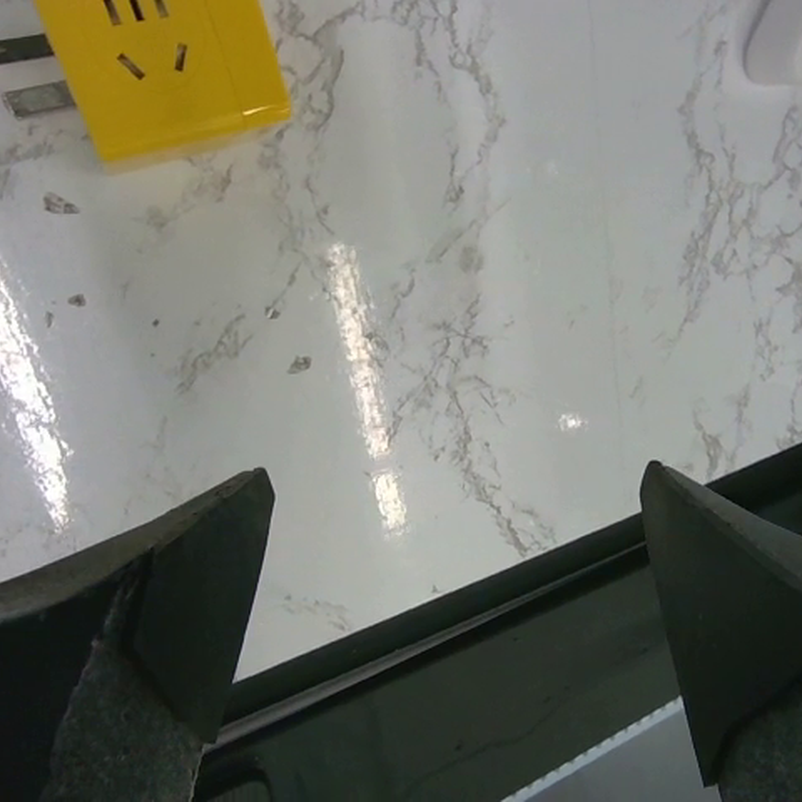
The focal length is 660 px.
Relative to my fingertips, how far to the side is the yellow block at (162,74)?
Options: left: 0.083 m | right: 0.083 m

left: 0.083 m

